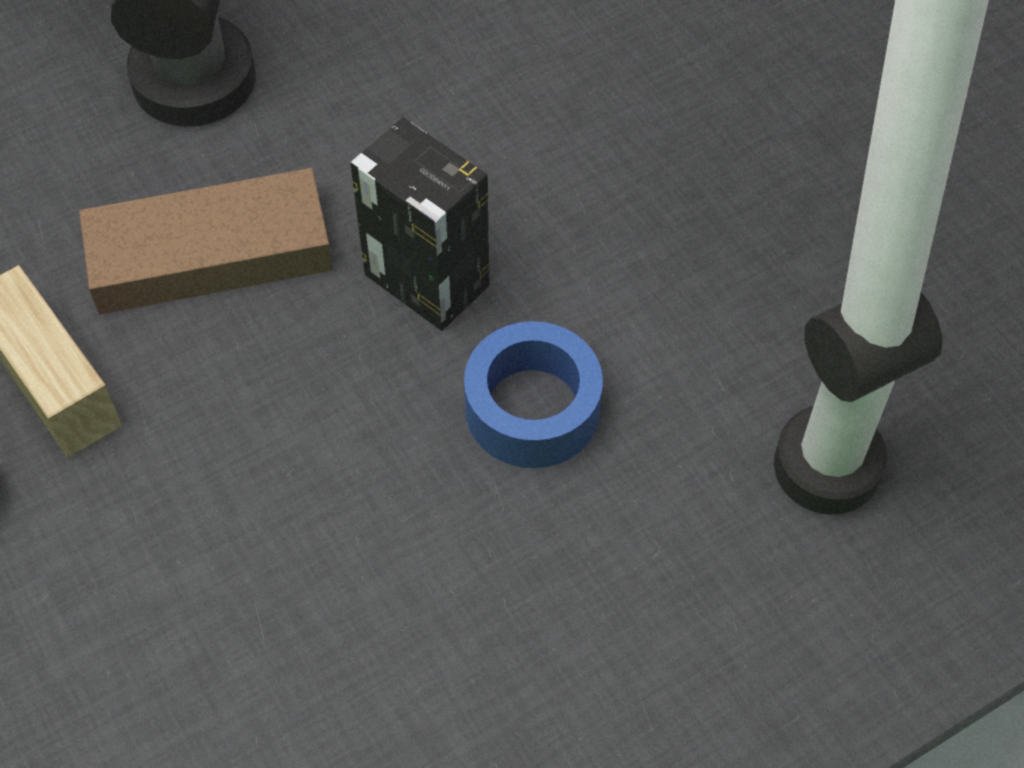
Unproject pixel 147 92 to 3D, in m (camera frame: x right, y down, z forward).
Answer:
(-0.336, -0.269, 1.505)

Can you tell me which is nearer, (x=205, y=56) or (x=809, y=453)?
(x=809, y=453)

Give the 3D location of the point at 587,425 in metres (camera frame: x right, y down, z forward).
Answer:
(0.061, 0.034, 1.325)

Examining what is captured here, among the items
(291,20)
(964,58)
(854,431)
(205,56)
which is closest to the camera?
(964,58)

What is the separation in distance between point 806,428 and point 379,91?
53.2 cm

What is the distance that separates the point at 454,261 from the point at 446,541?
0.757 feet

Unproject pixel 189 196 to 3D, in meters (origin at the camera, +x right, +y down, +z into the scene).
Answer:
(-0.283, -0.165, 1.435)

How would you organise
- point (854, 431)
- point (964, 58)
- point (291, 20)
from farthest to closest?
1. point (291, 20)
2. point (854, 431)
3. point (964, 58)

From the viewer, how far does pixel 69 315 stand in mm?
1420

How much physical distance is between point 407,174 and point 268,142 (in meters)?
0.27

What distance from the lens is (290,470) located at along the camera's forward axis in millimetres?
1342

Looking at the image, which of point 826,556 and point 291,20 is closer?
point 826,556

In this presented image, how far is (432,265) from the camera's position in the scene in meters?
1.33

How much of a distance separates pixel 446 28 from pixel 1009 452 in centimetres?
66.9

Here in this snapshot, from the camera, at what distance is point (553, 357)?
1366mm

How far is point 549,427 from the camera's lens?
4.294ft

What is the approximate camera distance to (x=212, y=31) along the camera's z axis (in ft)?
4.69

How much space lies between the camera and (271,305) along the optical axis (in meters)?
1.43

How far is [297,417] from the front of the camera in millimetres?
1368

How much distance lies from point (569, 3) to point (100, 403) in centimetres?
62.4

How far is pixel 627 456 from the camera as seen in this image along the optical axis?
1350mm

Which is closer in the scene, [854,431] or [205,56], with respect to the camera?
[854,431]

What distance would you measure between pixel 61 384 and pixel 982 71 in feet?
2.97
